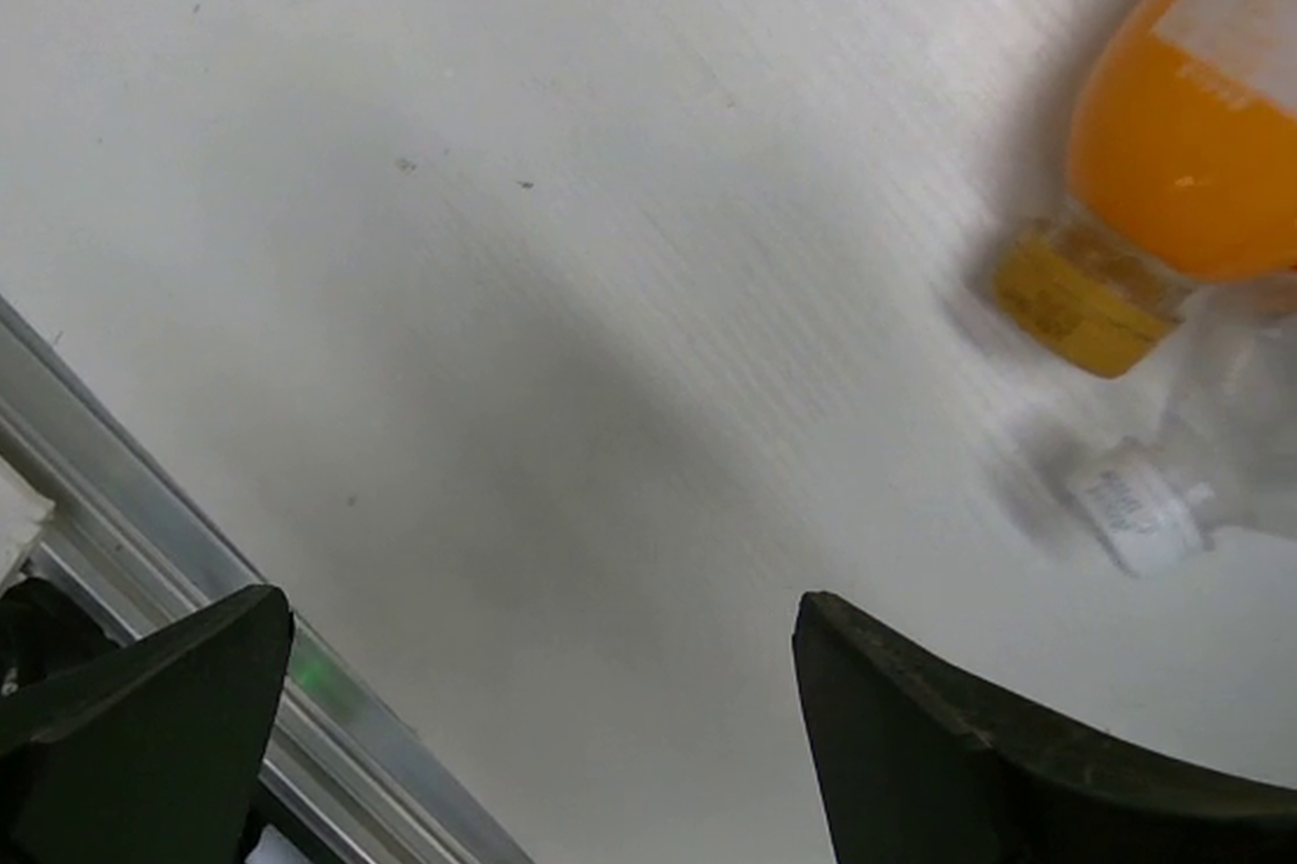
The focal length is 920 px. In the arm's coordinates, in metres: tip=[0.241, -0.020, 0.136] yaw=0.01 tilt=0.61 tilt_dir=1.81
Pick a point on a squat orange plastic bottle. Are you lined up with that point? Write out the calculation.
Squat orange plastic bottle: at (1200, 150)
Where the gripper would land if lowered vertically: (624, 437)
Offset right in the image ≈ 0.117 m
Offset up in the image ≈ 0.074 m
Image right, in the arm's axes = (cos(yaw), sin(yaw)) = (cos(0.01), sin(0.01)) = (1.000, 0.010)
Image up, in the arm's axes = (-sin(yaw), cos(yaw)) = (-0.010, 1.000)
Move = offset right × image right + offset up × image up = 0.117 × (1.000, 0.010) + 0.074 × (-0.010, 1.000) = (0.116, 0.075) m
New position = tip + move = (0.241, -0.020) + (0.116, 0.075) = (0.357, 0.055) m
Distance to move = √(0.116² + 0.075²) = 0.138 m
Lined up (within 0.02 m)? 0.138 ≥ 0.02, so no
